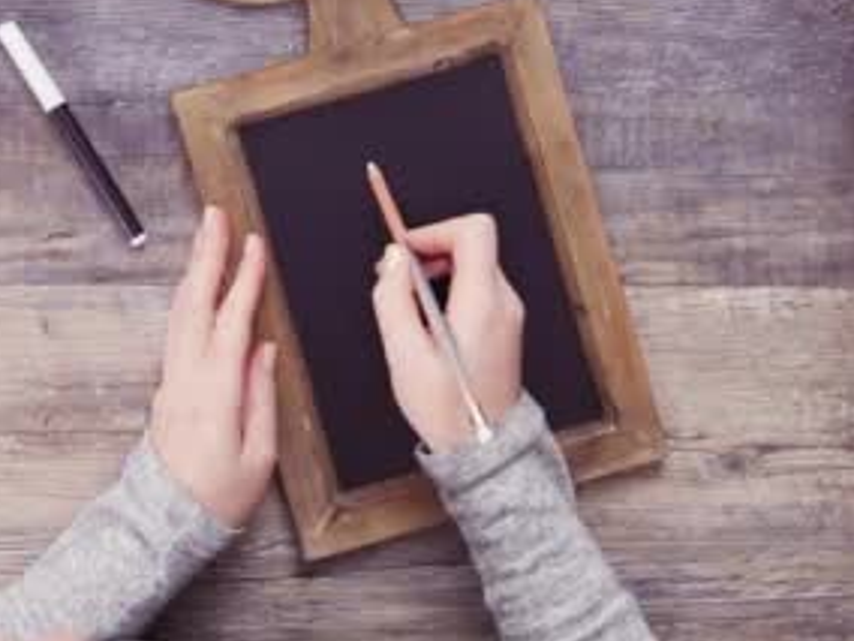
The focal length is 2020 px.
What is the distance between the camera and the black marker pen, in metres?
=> The camera is 1.051 meters from the black marker pen.
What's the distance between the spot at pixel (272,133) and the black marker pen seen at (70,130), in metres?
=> It comes to 0.106 meters.
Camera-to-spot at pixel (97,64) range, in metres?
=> I'd estimate 1.064 meters.
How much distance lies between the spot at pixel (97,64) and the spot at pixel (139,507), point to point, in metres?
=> Roughly 0.231 meters in a straight line.
